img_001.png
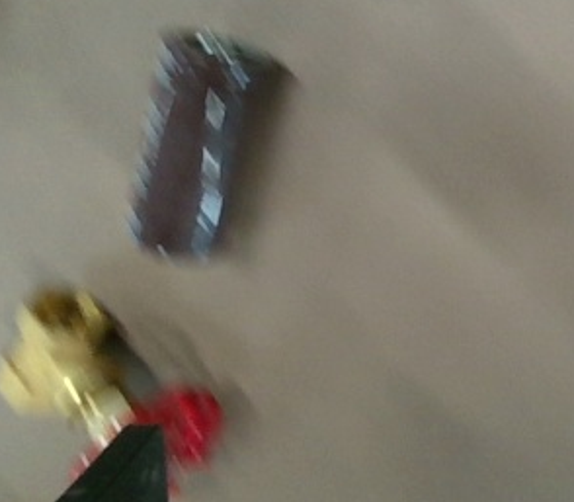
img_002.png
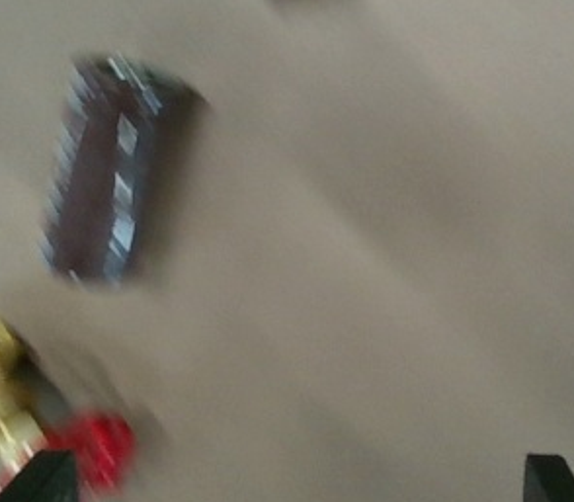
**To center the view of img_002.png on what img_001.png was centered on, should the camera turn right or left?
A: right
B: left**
B

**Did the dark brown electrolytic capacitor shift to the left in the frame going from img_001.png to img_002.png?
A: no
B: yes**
B

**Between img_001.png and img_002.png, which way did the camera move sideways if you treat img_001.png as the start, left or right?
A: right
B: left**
A

